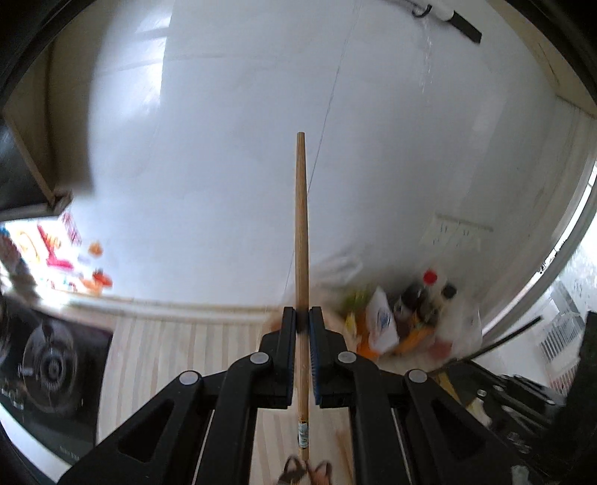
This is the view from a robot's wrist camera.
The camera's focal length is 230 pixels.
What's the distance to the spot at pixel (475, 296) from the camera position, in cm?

Seen from the camera, the spot at pixel (475, 296) lies at a depth of 54.0 centimeters.

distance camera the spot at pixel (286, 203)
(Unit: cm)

From where the picture was taken, the spot at pixel (286, 203) is about 31.9 centimeters away.

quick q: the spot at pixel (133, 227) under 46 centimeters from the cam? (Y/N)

Y

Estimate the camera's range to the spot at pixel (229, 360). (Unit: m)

The distance from the camera to the spot at pixel (229, 360) is 0.433 meters.

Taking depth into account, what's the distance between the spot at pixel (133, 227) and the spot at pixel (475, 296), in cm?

As the crow flies, the spot at pixel (133, 227) to the spot at pixel (475, 296) is 85.7 centimeters.

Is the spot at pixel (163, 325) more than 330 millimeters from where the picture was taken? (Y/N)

Y

